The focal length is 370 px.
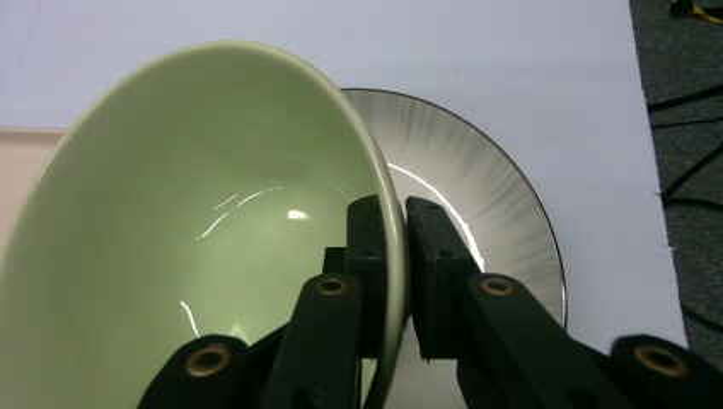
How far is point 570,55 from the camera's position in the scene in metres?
0.19

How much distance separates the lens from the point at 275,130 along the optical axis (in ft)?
0.49

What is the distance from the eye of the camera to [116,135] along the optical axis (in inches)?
5.38

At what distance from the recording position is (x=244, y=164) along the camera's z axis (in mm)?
170

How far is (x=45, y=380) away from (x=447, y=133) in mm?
168

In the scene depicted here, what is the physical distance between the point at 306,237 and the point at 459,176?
0.244 ft

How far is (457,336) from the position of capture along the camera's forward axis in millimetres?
76

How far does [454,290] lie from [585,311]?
104mm

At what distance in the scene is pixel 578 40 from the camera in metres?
0.19

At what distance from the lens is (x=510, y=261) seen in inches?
5.75

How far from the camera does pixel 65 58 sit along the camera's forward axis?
27.4 centimetres

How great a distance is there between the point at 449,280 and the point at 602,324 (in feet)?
0.35

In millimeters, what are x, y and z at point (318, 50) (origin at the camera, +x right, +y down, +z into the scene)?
(-26, -95, 227)

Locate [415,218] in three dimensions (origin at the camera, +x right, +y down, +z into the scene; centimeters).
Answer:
(1.4, 0.3, 9.3)

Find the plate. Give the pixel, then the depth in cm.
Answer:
(476, 186), 16.0 cm

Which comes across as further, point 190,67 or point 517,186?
point 517,186

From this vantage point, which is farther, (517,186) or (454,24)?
(454,24)

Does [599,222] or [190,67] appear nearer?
[190,67]
